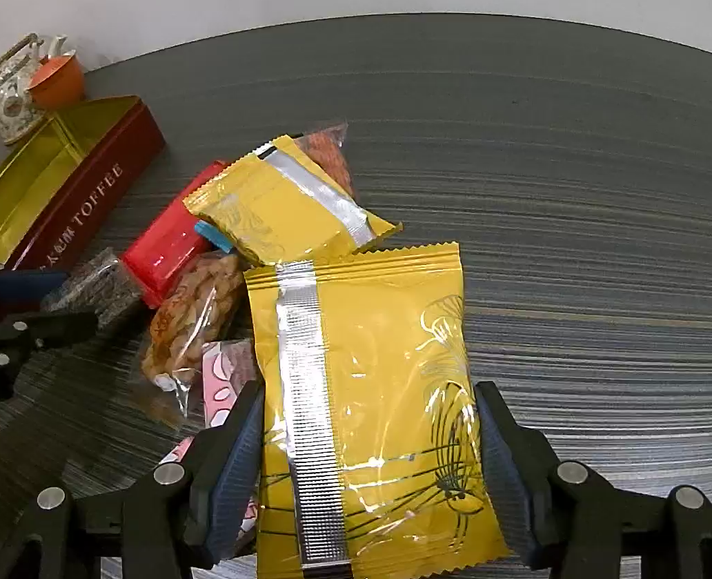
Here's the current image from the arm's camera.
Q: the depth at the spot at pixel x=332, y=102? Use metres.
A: 0.317 m
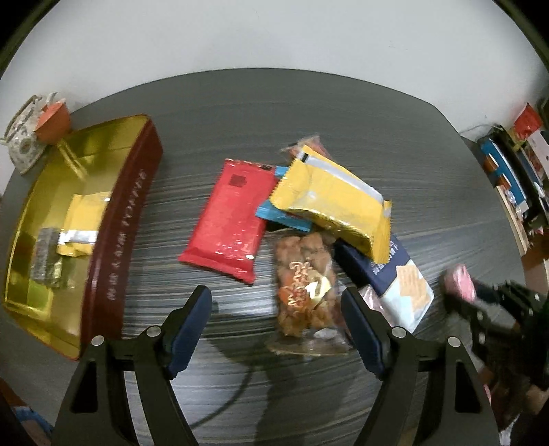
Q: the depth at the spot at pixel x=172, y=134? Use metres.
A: 0.221 m
